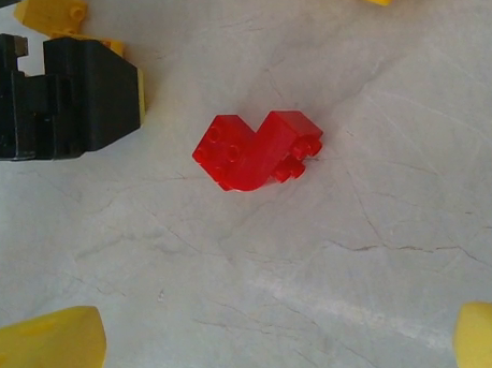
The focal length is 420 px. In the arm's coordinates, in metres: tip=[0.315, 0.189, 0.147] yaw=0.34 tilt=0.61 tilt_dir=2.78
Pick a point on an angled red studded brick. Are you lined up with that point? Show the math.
Angled red studded brick: at (241, 158)
Going straight down, the gripper lands at: (403, 217)
Offset right in the picture ≈ -0.074 m
Offset up in the picture ≈ 0.030 m
Picture right, in the arm's axes = (cos(yaw), sin(yaw)) = (cos(0.34), sin(0.34)) = (0.943, 0.333)
Picture up, in the arm's axes = (-sin(yaw), cos(yaw)) = (-0.333, 0.943)
Move = offset right * picture right + offset up * picture up = -0.074 * (0.943, 0.333) + 0.030 * (-0.333, 0.943) = (-0.080, 0.004) m
New position = tip + move = (0.315, 0.189) + (-0.080, 0.004) = (0.235, 0.193) m
Distance to move = sqrt((-0.080)^2 + 0.004^2) = 0.080 m
Lined up (within 0.02 m)? 0.080 >= 0.02, so no
